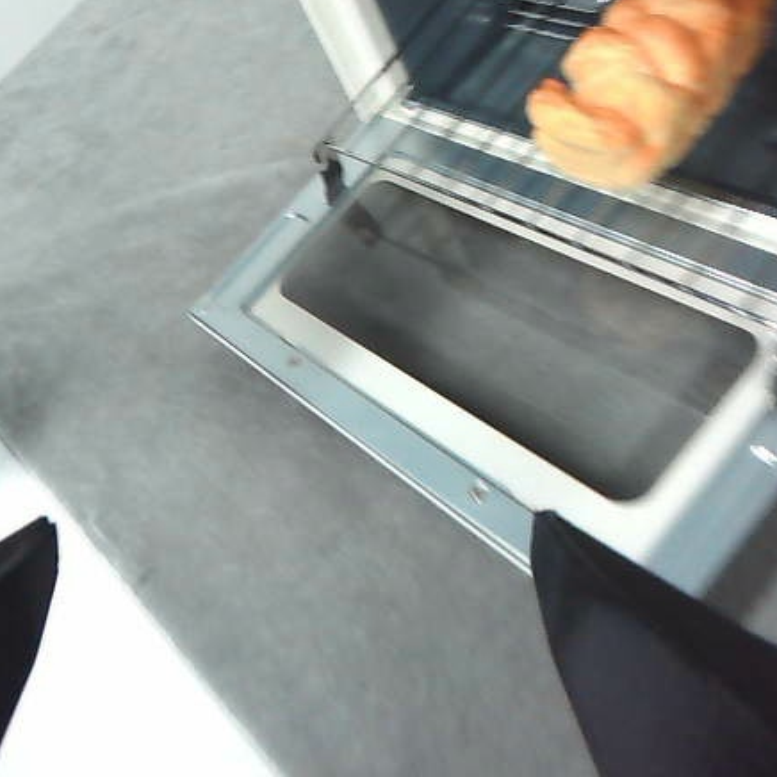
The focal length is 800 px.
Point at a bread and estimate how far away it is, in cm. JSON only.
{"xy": [654, 72], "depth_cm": 29.4}
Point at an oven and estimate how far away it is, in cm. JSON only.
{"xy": [535, 339], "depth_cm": 40.0}
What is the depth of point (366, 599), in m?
0.366
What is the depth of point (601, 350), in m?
0.382
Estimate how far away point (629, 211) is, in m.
0.376
